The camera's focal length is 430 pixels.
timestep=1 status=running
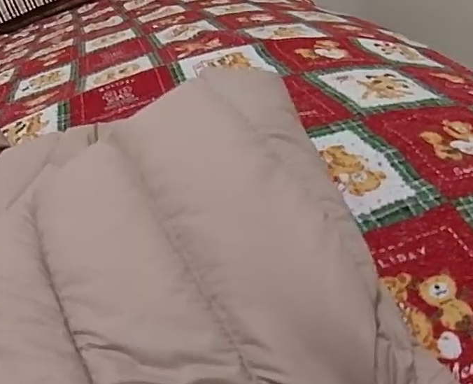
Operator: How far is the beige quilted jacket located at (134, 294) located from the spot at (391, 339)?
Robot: around 8 cm
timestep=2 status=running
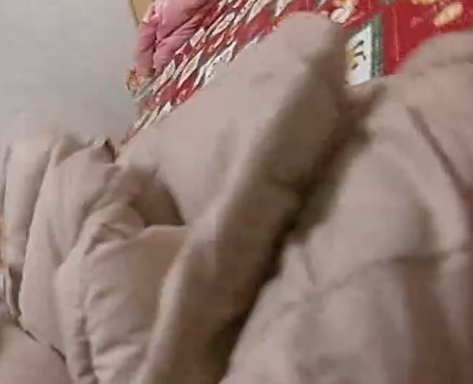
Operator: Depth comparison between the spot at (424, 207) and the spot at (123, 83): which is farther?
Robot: the spot at (123, 83)
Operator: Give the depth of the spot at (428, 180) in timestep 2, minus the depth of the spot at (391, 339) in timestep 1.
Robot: -3 cm
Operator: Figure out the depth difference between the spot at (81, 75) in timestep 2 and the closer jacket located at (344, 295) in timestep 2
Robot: around 198 cm
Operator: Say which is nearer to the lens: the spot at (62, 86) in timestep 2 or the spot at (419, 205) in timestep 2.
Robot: the spot at (419, 205) in timestep 2
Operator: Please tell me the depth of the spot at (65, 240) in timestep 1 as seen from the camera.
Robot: around 14 cm
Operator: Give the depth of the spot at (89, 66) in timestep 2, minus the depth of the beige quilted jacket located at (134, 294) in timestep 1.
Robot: 187 cm
